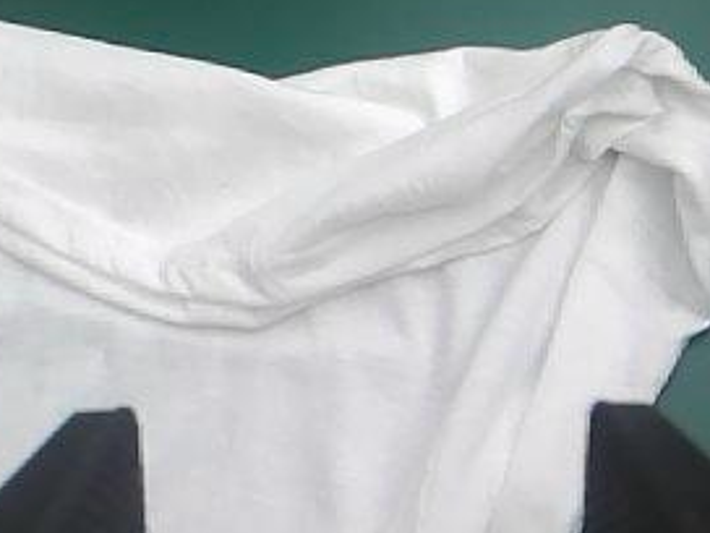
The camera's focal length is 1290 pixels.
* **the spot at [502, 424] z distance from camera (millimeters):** 428
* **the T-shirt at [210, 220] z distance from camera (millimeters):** 474
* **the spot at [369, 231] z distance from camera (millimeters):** 456
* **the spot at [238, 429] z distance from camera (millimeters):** 451
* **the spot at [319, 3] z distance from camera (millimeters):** 487
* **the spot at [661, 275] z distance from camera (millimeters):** 435
